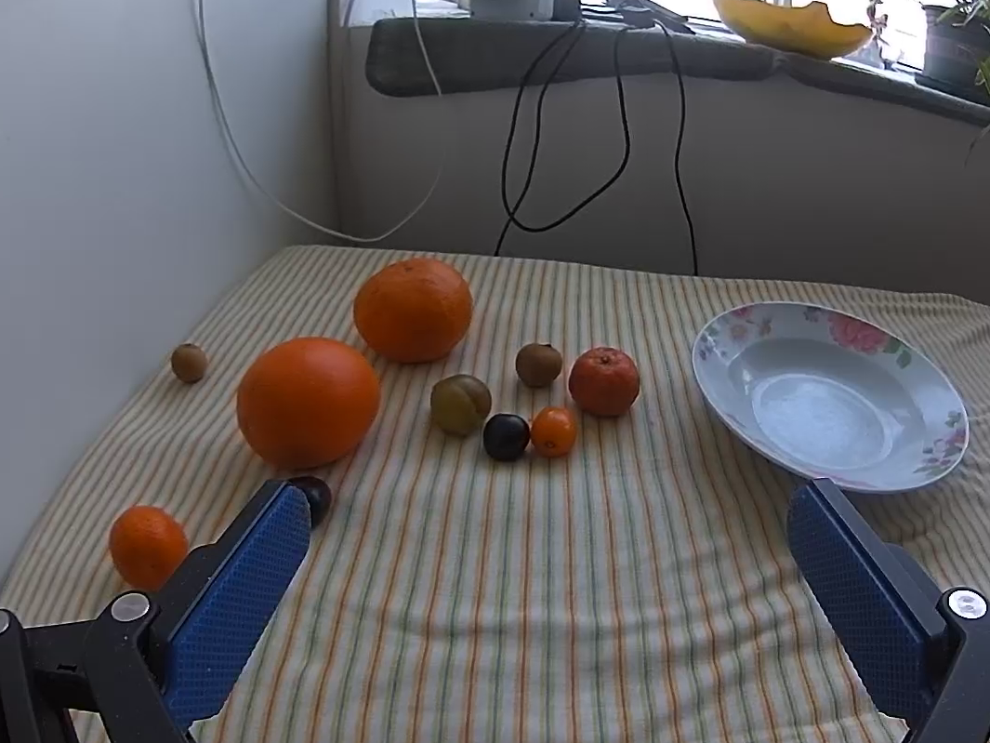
If I flick the floral white plate at x=811, y=386 sideways toward whichever left-or-right border of the image is closest, does it go right or left?
1: left
2: right

2

Is more or less of the floral white plate at x=811, y=386 found on the photo's right half than on its left half?
1: more
2: less

1

